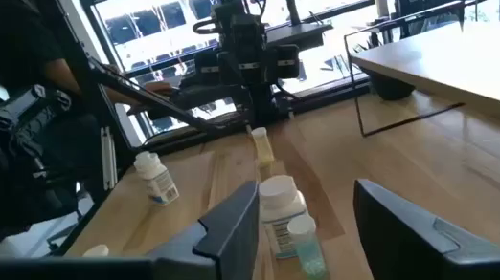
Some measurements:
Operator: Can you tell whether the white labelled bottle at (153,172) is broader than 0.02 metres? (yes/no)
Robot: yes
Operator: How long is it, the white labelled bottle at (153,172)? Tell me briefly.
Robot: Probably 0.093 metres.
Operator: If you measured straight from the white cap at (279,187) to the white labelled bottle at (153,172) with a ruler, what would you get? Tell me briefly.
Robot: Close to 0.274 metres.
